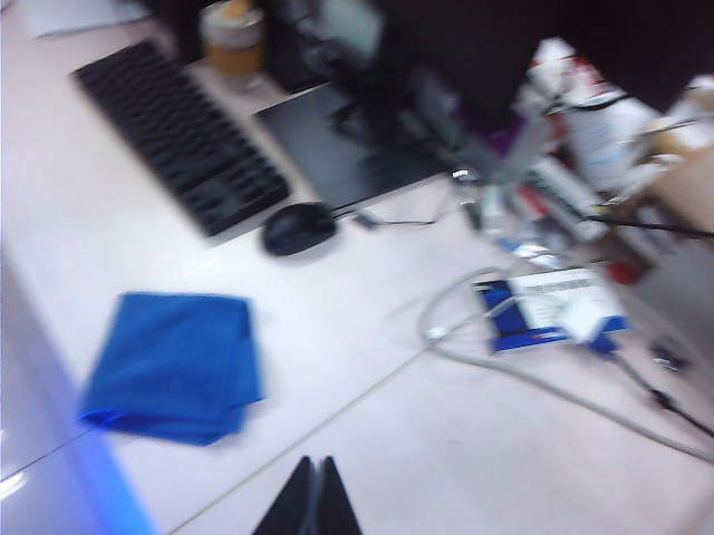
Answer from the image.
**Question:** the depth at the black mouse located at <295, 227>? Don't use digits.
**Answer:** sixty-five centimetres

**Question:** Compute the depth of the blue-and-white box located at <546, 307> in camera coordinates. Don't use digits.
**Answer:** sixty-six centimetres

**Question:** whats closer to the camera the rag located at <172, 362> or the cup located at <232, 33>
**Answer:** the rag

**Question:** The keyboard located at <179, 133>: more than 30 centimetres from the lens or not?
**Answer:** yes

